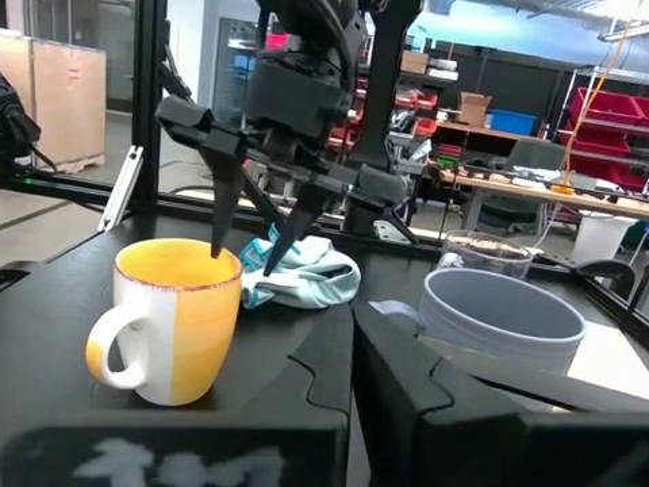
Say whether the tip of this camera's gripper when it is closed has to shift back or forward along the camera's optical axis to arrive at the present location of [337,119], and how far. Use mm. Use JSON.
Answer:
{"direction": "forward", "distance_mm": 163}

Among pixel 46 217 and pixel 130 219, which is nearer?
pixel 130 219

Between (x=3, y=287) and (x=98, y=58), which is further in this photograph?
(x=98, y=58)

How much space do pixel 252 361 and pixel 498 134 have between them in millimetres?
3712

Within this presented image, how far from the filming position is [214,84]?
15.561 ft

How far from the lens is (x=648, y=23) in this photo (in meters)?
4.016

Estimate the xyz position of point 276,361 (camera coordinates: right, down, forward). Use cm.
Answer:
(-4.2, 10.2, 37.6)

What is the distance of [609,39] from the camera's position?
4.100 meters

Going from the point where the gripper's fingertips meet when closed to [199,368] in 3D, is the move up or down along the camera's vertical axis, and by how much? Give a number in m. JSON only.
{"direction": "down", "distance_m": 0.066}

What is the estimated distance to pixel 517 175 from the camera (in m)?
2.425

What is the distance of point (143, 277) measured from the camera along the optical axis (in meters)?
0.308

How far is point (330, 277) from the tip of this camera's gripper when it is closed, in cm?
39.4

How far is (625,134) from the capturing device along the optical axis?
148.72 inches

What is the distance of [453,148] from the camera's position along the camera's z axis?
274.1 centimetres

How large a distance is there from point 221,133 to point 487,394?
27.5 centimetres

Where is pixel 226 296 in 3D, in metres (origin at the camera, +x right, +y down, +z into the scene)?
(-0.065, 0.035, 0.288)

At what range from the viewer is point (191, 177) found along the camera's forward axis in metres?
3.237

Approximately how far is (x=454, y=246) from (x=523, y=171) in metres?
2.422

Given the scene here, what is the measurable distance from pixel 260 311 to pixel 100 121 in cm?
380.8

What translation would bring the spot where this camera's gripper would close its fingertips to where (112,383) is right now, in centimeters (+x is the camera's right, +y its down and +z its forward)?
(-13.3, 6.5, 14.7)

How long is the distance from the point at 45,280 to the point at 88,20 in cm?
443.6

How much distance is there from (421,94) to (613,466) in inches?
88.31

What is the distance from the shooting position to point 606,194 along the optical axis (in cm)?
226.7

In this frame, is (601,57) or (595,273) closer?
(595,273)

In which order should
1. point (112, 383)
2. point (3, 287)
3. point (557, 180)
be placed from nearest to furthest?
point (112, 383), point (3, 287), point (557, 180)

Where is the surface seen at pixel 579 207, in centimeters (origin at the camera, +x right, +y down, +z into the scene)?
(126.3, -17.7, 221.9)

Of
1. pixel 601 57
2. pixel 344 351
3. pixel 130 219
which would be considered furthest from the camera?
pixel 601 57
